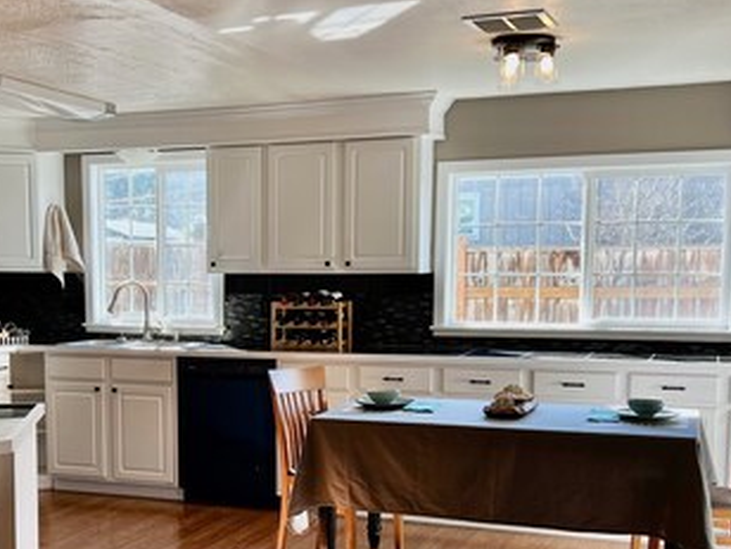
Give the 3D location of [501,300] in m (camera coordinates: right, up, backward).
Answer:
(0.76, -0.16, -6.30)

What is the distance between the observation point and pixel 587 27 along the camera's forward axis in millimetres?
4446

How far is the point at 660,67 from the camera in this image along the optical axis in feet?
17.8

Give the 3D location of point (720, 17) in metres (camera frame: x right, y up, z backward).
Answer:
(1.30, 0.94, -4.38)

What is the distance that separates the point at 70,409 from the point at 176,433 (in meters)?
0.71

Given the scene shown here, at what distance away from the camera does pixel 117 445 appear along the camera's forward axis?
620 centimetres

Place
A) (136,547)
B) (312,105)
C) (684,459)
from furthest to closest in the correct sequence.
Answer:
(312,105)
(136,547)
(684,459)

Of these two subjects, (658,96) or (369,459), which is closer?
(369,459)

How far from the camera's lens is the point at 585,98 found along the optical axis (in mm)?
6108

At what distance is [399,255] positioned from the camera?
20.1 ft

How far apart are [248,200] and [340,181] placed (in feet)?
1.90

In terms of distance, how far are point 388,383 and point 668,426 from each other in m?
1.92

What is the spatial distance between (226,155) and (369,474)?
278 centimetres

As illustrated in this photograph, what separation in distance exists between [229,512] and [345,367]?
1.05 m

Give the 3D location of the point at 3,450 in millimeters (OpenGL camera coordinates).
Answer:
(-1036, -500, -2962)

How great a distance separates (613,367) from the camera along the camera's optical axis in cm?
549

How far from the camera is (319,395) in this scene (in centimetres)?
516

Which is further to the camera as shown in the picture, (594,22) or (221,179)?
(221,179)

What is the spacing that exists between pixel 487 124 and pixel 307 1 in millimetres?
2566

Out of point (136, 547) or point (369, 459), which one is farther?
point (136, 547)

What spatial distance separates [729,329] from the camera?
5.86 metres

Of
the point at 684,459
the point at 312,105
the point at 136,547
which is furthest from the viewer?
the point at 312,105

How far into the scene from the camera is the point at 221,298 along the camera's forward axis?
6743 mm
